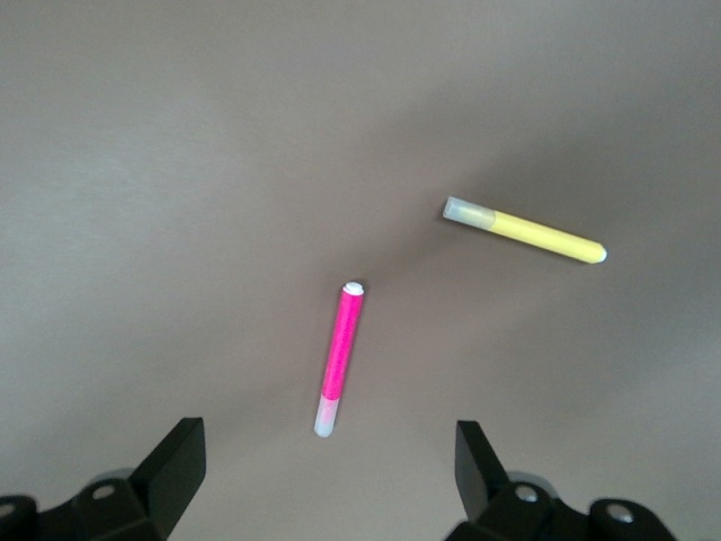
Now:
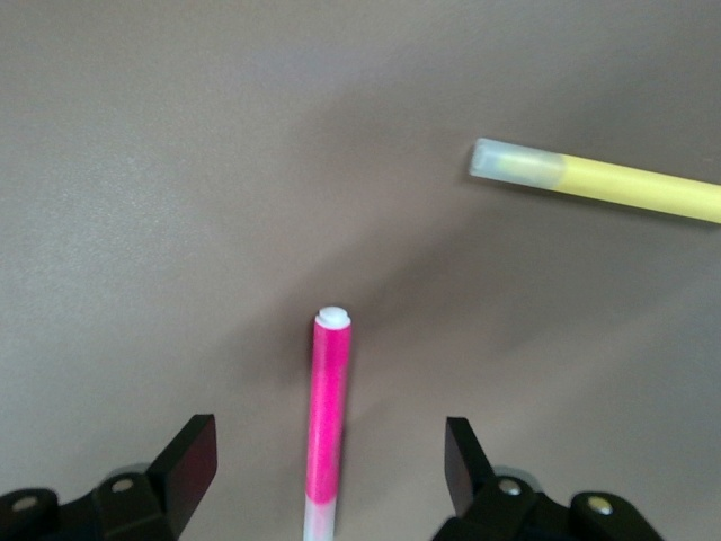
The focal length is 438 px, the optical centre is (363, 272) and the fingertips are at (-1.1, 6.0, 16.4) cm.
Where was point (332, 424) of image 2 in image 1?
[345, 352]
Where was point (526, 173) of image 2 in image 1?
[474, 219]
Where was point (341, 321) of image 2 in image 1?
[359, 290]
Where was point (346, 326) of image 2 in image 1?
[361, 293]
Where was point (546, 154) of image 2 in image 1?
[486, 210]
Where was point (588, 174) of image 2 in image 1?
[508, 224]
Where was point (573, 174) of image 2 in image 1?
[500, 223]
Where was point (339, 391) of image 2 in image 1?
[351, 331]
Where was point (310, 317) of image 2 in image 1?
[339, 285]
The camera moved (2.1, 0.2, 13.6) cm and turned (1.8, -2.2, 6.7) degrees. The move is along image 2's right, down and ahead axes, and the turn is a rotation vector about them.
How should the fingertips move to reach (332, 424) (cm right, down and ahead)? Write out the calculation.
In image 1: (345, 352)
Lens distortion: small
Without the rotation = (345, 352) rotated by (-1.8, 2.2, -6.7) degrees = (372, 367)
Parallax in y = 367 - 424 = -57 px
Pixels from centre = 367 - 272 = 95 px
Depth = (focal length · move down - pixels from centre · move ahead) / parallax = (438 · 0.2 - 95 · 13.6) / (-57) = (87.6 - 1292) / (-57) = -1204.4 / (-57) = 21.1 cm
Right of the camera = (x - centre x) · depth / focal length = (332 - 363) · 21.1 / 438 = -1.5 cm
Down from the camera = (y - centre y) · depth / focal length = (424 - 272) · 21.1 / 438 = 7.3 cm
Offset = (right, down, depth) - fingertips = (-1.5, 7.3, 21.1) - (-1.1, 6.0, 16.4) = (-0.4, 1.3, 4.7) cm
Between the fingers? no
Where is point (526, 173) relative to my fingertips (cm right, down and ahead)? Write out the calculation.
In image 1: (474, 219)
Lens distortion: small
Without the rotation = (474, 219) rotated by (-1.8, 2.2, -6.7) degrees = (485, 219)
Parallax in y = 219 - 173 = 46 px
Pixels from centre = 219 - 272 = -53 px
Depth = (focal length · move down - pixels from centre · move ahead) / parallax = (438 · 0.2 - (-53) · 13.6) / 46 = (87.6 - (-720.8)) / 46 = 808.4 / 46 = 17.6 cm
Right of the camera = (x - centre x) · depth / focal length = (526 - 363) · 17.6 / 438 = 6.5 cm
Down from the camera = (y - centre y) · depth / focal length = (173 - 272) · 17.6 / 438 = -4.0 cm
Offset = (right, down, depth) - fingertips = (6.5, -4.0, 17.6) - (-1.1, 6.0, 16.4) = (7.6, -10.0, 1.2) cm
Between the fingers? no
